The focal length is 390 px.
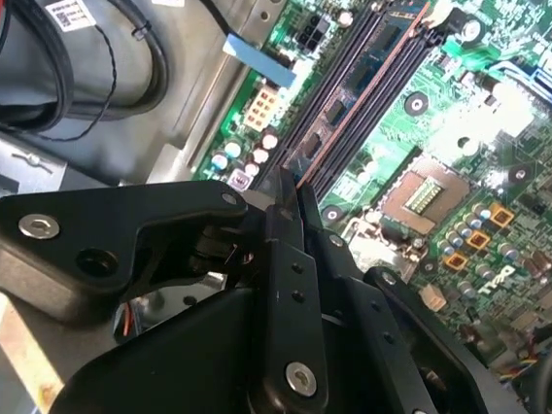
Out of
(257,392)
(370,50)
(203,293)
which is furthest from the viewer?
(203,293)

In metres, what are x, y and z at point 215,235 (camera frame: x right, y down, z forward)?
(-0.017, 0.008, 0.108)

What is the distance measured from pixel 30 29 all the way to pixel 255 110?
0.323ft

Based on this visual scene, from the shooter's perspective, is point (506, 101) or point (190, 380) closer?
point (190, 380)

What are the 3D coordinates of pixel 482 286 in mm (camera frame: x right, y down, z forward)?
(135, 52, 251)

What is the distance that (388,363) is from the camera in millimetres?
73

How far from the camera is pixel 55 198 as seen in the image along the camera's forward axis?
0.252 ft

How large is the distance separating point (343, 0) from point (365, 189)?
97 mm

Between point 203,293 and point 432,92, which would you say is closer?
point 432,92

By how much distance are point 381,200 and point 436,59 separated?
0.08 m

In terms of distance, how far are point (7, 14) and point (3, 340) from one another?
0.13m

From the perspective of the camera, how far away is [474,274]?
24.6 centimetres

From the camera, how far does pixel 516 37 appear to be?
0.18 m

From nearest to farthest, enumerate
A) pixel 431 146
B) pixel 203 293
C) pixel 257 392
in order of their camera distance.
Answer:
1. pixel 257 392
2. pixel 431 146
3. pixel 203 293

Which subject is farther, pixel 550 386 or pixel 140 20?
pixel 550 386

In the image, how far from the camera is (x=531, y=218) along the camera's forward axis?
225 millimetres

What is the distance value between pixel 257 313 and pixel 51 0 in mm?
185

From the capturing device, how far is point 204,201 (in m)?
0.10

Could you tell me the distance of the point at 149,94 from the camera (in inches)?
7.85

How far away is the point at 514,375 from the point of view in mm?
235

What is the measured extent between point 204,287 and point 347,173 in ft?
0.41

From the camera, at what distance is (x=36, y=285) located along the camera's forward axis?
63mm

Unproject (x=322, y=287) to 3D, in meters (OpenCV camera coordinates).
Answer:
(0.013, 0.022, 0.105)
